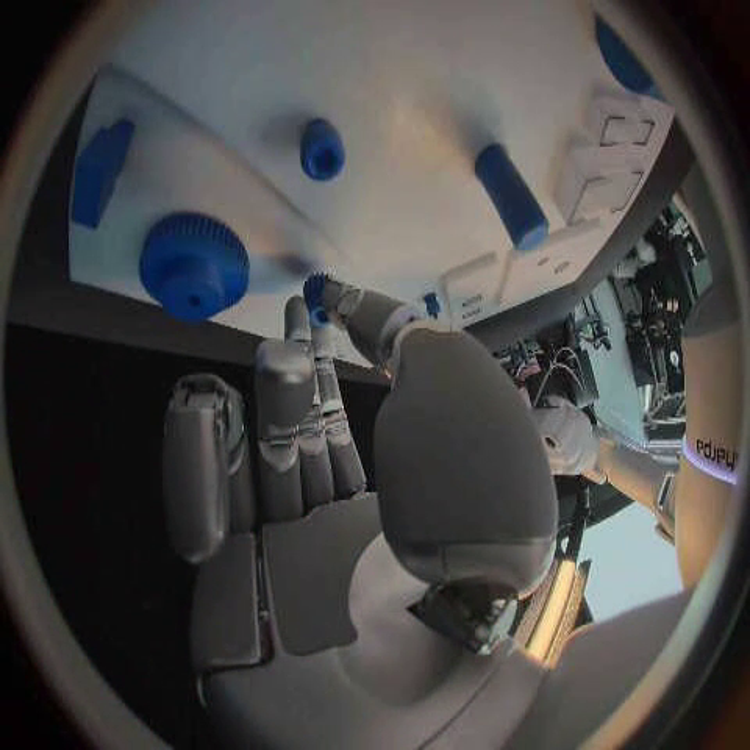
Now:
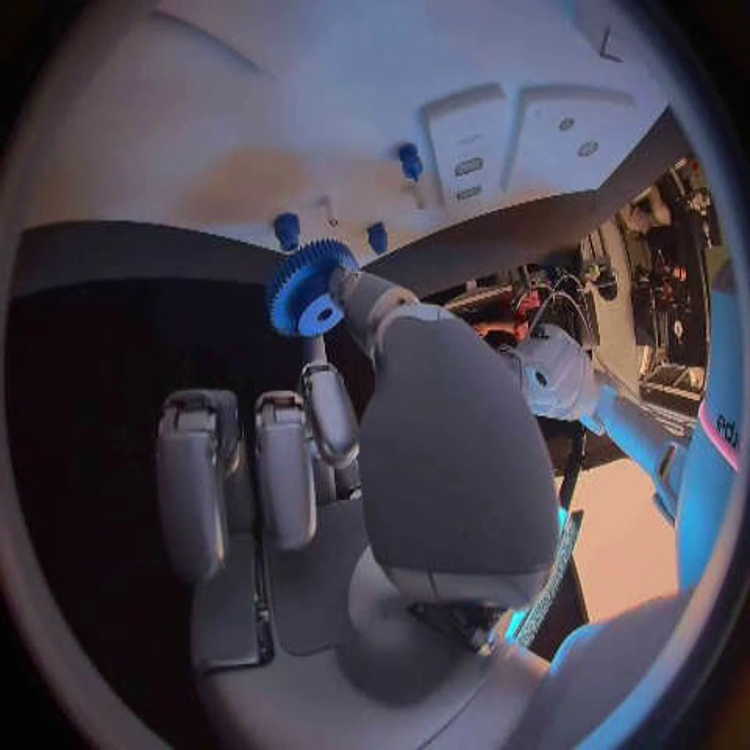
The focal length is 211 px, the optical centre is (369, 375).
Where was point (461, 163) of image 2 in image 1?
[467, 300]
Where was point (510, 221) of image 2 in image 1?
[504, 318]
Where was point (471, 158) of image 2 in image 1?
[474, 296]
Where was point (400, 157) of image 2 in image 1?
[425, 300]
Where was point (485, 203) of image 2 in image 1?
[483, 315]
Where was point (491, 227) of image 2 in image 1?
[489, 325]
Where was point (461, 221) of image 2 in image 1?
[465, 327]
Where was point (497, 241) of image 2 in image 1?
[495, 332]
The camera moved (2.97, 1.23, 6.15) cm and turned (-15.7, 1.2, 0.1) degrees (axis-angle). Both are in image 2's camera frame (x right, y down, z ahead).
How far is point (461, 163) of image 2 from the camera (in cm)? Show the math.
Match in image 1: (467, 300)
Lens distortion: too large to triangulate
Estimated depth ≈ 12.2 cm
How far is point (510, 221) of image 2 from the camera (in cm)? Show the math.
Match in image 1: (504, 318)
Lens distortion: too large to triangulate
Estimated depth ≈ 23.7 cm
